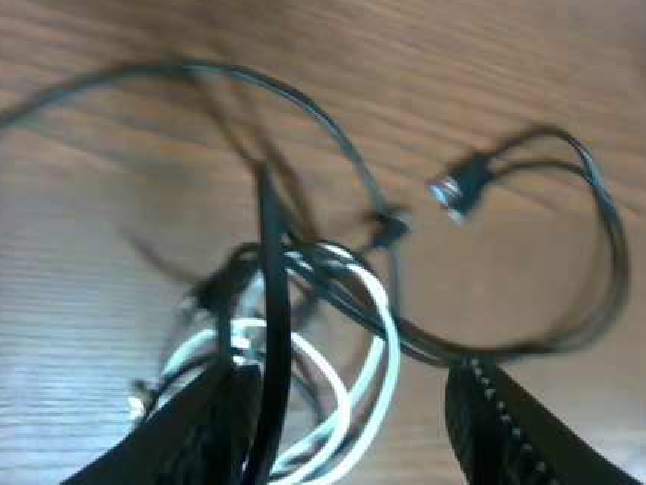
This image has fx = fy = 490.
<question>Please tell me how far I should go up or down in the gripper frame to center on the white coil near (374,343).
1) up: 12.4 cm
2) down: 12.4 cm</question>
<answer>2</answer>
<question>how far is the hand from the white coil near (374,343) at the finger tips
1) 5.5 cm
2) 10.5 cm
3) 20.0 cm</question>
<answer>3</answer>
